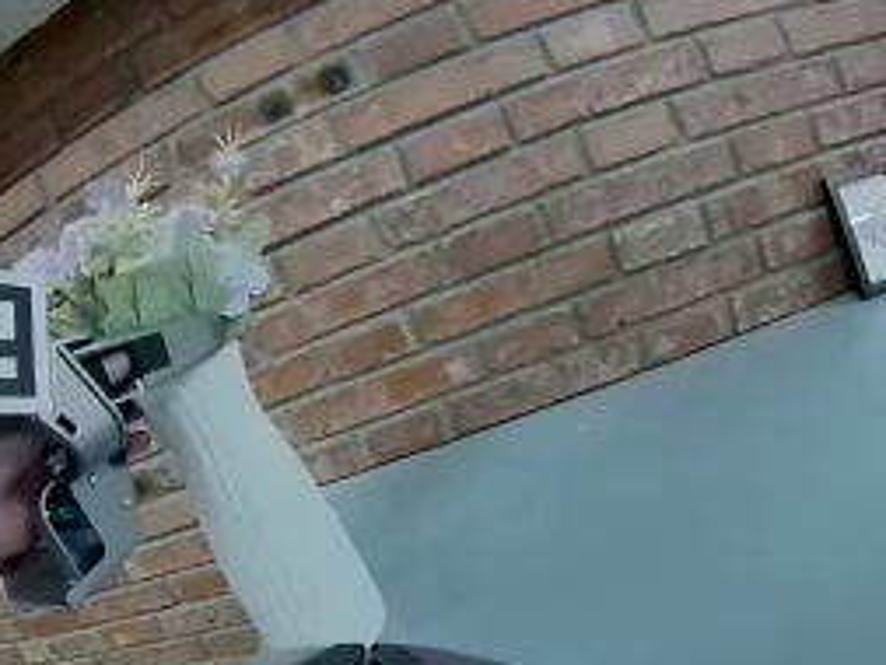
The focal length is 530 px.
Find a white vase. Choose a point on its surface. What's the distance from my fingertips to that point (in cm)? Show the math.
Where the fingertips would meet: pixel (340, 638), depth ~ 10.7 cm
White vase: pixel (285, 551), depth ~ 33.3 cm
Ahead = object depth - fingertip depth = 33.3 - 10.7 = 22.6 cm
Right of the fingertips ~ -5.0 cm
Down from the fingertips ~ 5.2 cm
Distance = sqrt(ahead**2 + right**2 + down**2) = sqrt(22.6**2 + (-5.0)**2 + 5.2**2) = 23.7 cm
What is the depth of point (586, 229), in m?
0.555
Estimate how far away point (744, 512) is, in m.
0.330
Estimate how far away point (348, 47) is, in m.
0.515
